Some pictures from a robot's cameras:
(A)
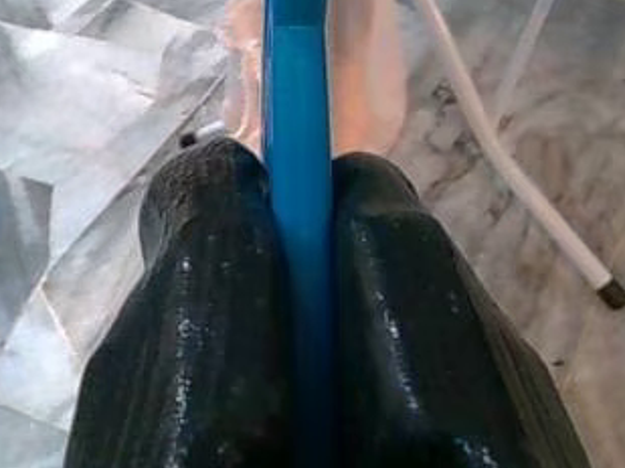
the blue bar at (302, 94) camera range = 3 inches
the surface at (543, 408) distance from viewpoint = 3 inches
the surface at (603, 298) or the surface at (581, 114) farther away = The surface at (581, 114)
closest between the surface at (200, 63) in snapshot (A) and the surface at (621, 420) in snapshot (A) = The surface at (621, 420) in snapshot (A)
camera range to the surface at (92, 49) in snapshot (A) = 54 inches
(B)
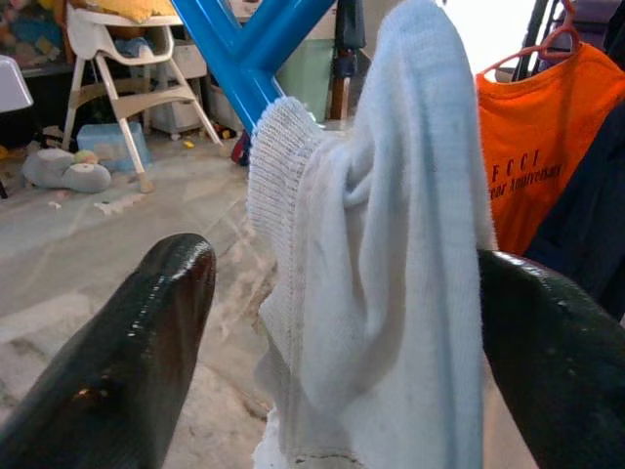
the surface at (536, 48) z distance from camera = 23 inches
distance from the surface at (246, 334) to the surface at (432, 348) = 41 inches
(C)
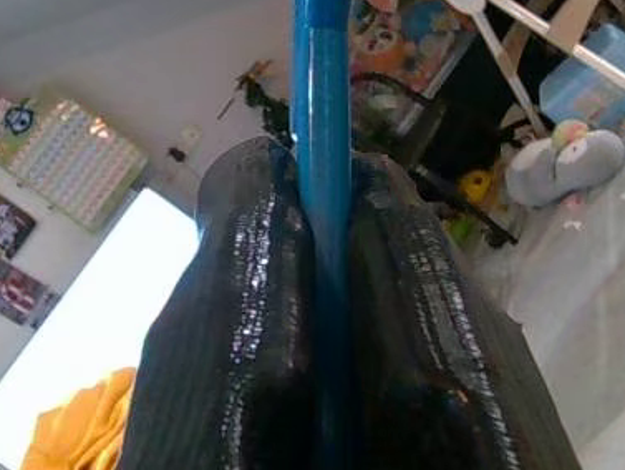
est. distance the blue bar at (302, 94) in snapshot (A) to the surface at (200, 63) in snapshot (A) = 51 inches
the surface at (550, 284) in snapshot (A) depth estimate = 41 inches
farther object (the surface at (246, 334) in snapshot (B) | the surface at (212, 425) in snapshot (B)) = The surface at (246, 334) in snapshot (B)
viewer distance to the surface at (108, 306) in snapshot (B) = 3 inches
